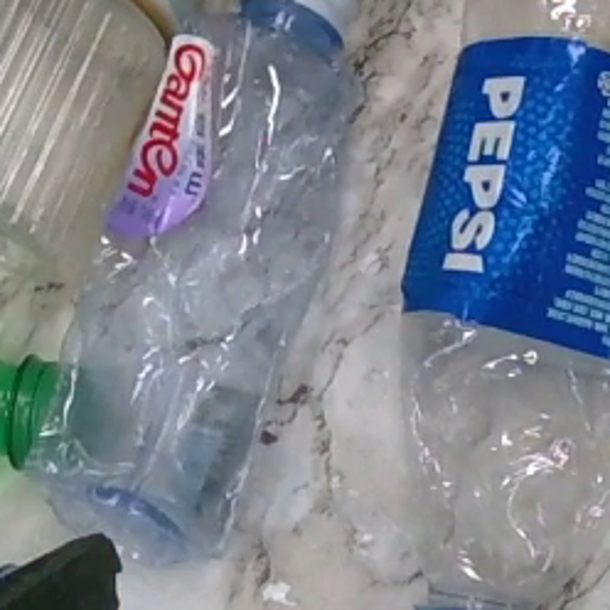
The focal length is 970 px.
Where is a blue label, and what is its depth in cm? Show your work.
Position in the image: (539, 222)
Edges: (520, 333), (590, 47)
Size in pixels = √((590 - 520)² + (333 - 47)²) = 294 px
Physical size ≈ 7.5 cm
Distance from the camera = focal length · physical size / size in pixels = 970 · 7.5 / 294 = 24.7 cm
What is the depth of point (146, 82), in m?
0.278
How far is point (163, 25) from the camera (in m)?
0.277
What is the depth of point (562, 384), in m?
0.269
